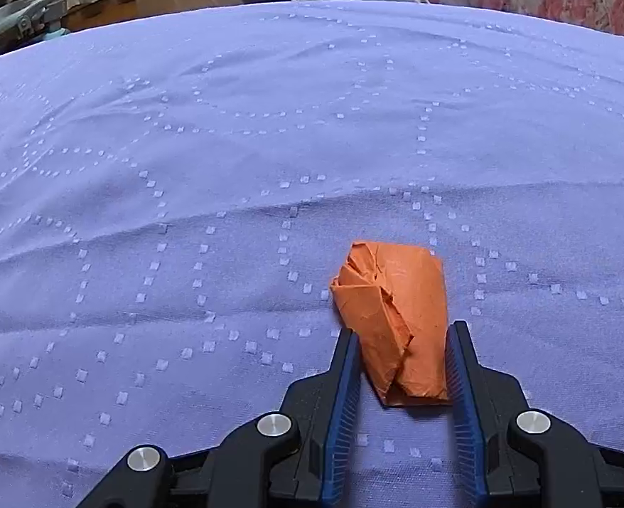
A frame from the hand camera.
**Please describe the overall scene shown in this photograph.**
A black gripper with blue inner pads is positioned with its two fingers on either side of a crumpled, folded orange object. The object rests on a purplish-blue cloth decorated with curving lines of small, pale squares. A few partly visible items appear in the background along the top edge.

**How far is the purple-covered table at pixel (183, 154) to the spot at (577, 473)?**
0.194 metres.

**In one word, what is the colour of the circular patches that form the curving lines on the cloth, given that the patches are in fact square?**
White

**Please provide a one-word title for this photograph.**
Gripping

